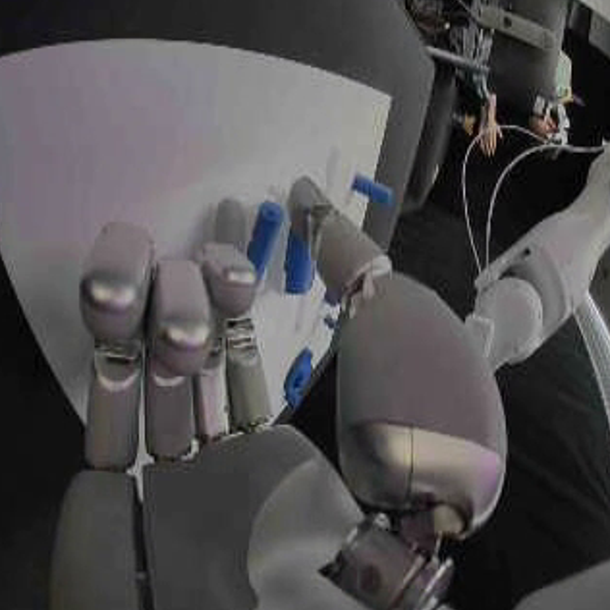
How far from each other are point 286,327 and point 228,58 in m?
0.218

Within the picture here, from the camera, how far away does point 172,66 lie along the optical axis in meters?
0.076

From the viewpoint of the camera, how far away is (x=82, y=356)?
0.090 metres

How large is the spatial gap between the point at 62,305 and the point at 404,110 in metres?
0.490

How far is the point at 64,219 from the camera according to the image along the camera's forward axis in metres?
0.065

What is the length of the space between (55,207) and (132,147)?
0.114 ft

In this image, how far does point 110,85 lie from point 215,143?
0.185ft

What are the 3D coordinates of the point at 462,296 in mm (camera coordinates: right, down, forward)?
(1190, -35, 1782)

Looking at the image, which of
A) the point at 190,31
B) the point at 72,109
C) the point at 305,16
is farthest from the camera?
the point at 305,16

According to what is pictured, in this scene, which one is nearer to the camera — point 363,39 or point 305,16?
point 305,16

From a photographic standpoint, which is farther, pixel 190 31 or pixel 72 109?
pixel 190 31

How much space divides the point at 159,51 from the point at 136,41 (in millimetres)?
10

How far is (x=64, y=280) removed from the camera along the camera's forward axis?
73 millimetres

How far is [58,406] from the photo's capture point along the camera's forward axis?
0.088 meters

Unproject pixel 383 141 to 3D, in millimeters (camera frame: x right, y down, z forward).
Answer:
(117, -185, 338)

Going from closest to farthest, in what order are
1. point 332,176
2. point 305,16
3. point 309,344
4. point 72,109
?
point 72,109, point 305,16, point 332,176, point 309,344

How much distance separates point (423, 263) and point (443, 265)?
21.6 centimetres

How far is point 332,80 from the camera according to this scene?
0.566ft

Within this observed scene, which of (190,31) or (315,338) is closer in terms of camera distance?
(190,31)

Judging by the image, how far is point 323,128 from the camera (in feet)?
0.615

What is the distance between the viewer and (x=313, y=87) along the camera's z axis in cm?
15.6

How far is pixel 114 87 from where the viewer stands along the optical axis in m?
0.061

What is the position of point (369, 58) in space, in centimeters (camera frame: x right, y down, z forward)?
(7.1, -19.6, 21.2)
